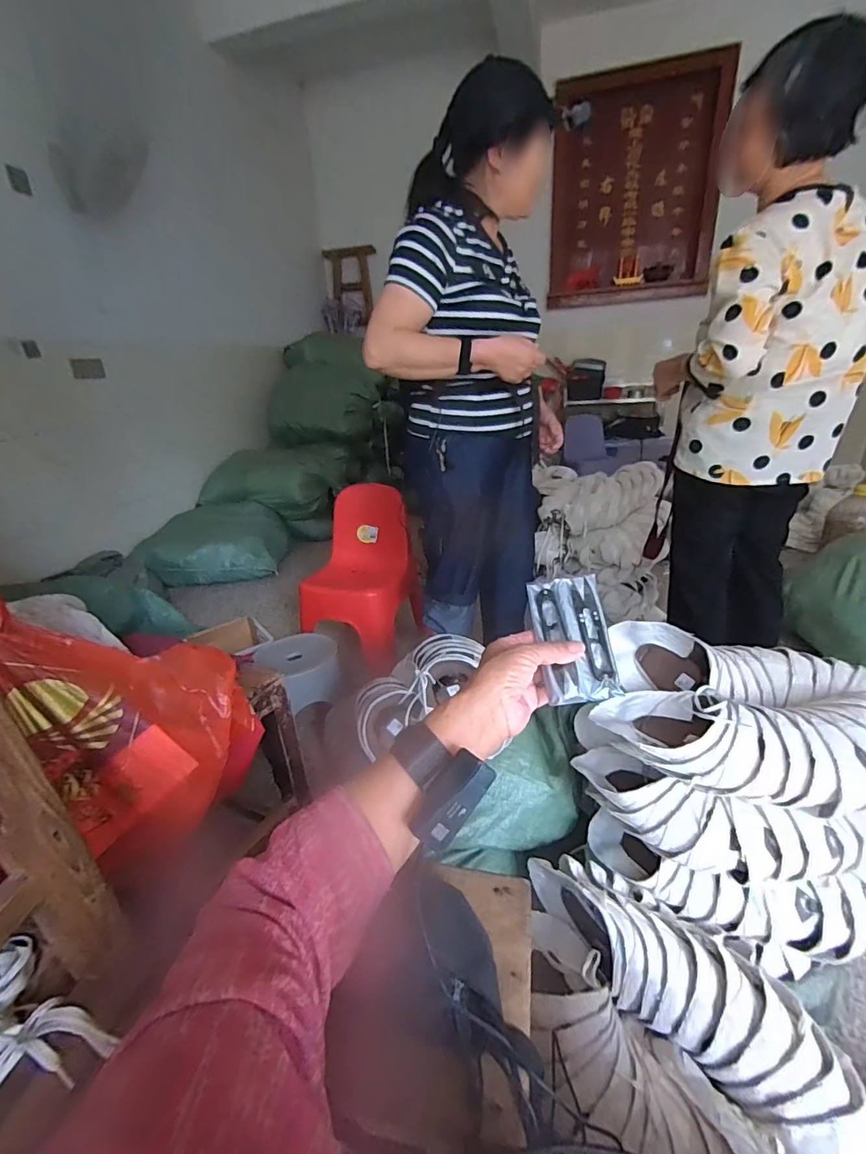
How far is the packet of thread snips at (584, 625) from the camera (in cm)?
46.2
